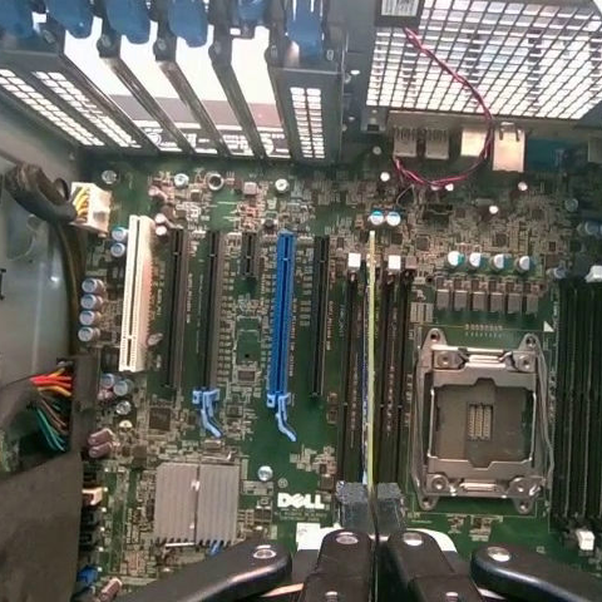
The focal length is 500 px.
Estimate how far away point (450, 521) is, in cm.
28.1
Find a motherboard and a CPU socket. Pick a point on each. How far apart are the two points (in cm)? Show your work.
Motherboard: at (304, 331), depth ≈ 28.3 cm
CPU socket: at (477, 445), depth ≈ 28.1 cm
Difference across the image ≈ 11.8 cm
Depth difference = 28.3 - 28.1 = 0.2 cm
Straight-line distance = √(difference across the image² + depth difference²) = √(11.8² + 0.2²) = 11.8 cm
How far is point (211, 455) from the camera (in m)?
0.28
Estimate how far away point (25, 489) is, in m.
0.21
